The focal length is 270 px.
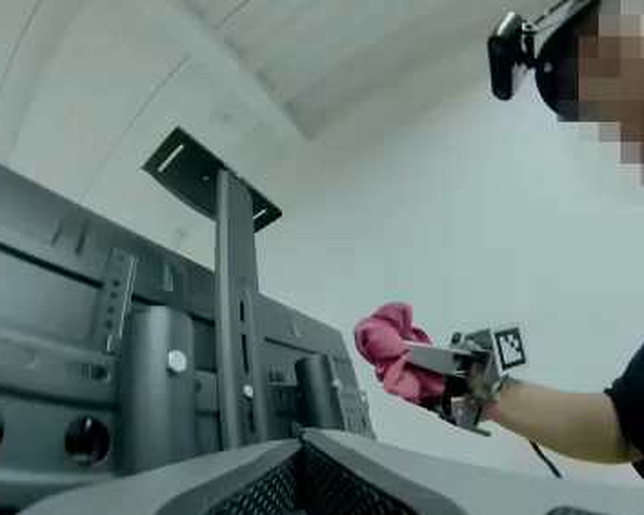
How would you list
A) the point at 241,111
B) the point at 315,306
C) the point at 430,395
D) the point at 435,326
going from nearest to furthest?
1. the point at 430,395
2. the point at 435,326
3. the point at 315,306
4. the point at 241,111

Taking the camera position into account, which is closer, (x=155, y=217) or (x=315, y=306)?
(x=315, y=306)

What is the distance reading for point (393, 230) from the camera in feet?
3.44

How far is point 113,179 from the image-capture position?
4.595ft

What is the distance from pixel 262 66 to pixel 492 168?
1128 millimetres

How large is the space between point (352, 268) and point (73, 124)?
1.59 m

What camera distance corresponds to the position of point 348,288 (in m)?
1.04

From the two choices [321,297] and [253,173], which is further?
[253,173]

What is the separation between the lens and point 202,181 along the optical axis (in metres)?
0.45

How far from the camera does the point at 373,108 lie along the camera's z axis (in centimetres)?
135.7

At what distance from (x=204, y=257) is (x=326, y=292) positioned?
0.89 m

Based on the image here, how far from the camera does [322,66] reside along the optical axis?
1324 millimetres

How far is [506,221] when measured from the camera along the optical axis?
85.6 centimetres

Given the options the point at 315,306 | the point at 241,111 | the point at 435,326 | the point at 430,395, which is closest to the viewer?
the point at 430,395

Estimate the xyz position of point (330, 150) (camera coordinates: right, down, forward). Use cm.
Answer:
(4.5, -54.4, 137.8)

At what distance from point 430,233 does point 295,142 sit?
91.3 centimetres

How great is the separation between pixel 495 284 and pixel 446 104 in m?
0.86

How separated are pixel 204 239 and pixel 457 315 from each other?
4.772ft

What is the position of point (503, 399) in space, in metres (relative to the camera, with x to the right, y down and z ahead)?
(0.256, 0.186, 0.314)

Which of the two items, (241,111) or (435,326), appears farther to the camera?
(241,111)

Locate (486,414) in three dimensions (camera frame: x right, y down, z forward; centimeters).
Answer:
(22.9, 20.3, 30.8)

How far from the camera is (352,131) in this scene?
1357 mm

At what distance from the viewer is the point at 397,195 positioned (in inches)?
43.19
